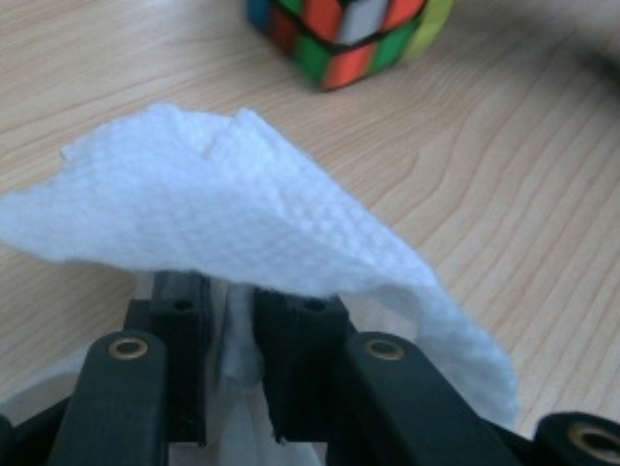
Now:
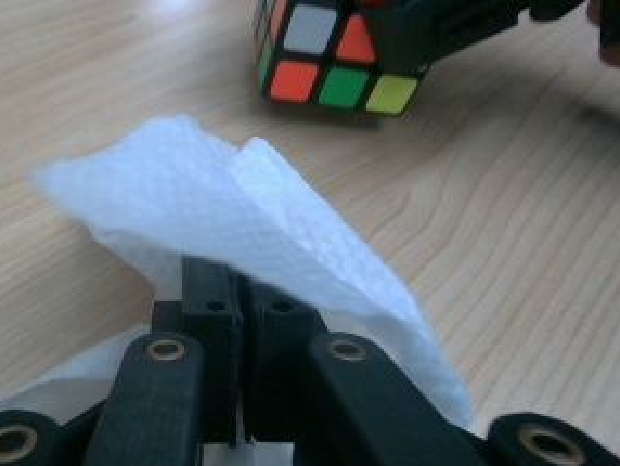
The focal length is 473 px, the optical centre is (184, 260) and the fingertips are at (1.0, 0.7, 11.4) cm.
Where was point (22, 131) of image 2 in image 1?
[1, 82]
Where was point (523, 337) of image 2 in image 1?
[538, 303]
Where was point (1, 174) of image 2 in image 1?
out of view
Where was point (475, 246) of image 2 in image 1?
[487, 210]
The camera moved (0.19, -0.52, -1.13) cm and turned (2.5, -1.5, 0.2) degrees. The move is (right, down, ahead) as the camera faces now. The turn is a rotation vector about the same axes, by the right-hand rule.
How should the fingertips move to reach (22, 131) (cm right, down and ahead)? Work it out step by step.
Match in image 1: (1, 82)
Lens distortion: small
Corrected for the turn = (1, 82) rotated by (-2.5, 1.5, -0.2) degrees = (17, 107)
Disparity in y = 107 - 131 = -24 px
Pixels from centre = 107 - 260 = -153 px
Depth = (focal length × move down - pixels from centre × move ahead) / disparity = (473 × (-0.52) - (-153) × (-1.13)) / (-24) = (-245.96 - 172.89) / (-24) = -418.85 / (-24) = 17.5 cm
Right of the camera = (x - centre x) × depth / focal length = (22 - 184) × 17.5 / 473 = -6.0 cm
Down from the camera = (y - centre y) × depth / focal length = (131 - 260) × 17.5 / 473 = -4.8 cm
Offset = (right, down, depth) - fingertips = (-6.0, -4.8, 17.5) - (1.0, 0.7, 11.4) = (-7.0, -5.5, 6.1) cm
Between the fingers? no
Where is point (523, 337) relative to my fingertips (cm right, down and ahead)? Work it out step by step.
Match in image 1: (538, 303)
Lens distortion: small
Corrected for the turn = (538, 303) rotated by (-2.5, 1.5, -0.2) degrees = (560, 324)
Disparity in x = 560 - 523 = 37 px
Pixels from centre = 560 - 184 = 376 px
Depth = (focal length × move right - pixels from centre × move ahead) / disparity = (473 × 0.19 - 376 × (-1.13)) / 37 = (89.87 - (-424.88)) / 37 = 514.75 / 37 = 13.9 cm
Right of the camera = (x - centre x) × depth / focal length = (523 - 184) × 13.9 / 473 = 10.0 cm
Down from the camera = (y - centre y) × depth / focal length = (337 - 260) × 13.9 / 473 = 2.3 cm
Offset = (right, down, depth) - fingertips = (10.0, 2.3, 13.9) - (1.0, 0.7, 11.4) = (9.0, 1.6, 2.5) cm
Between the fingers? no
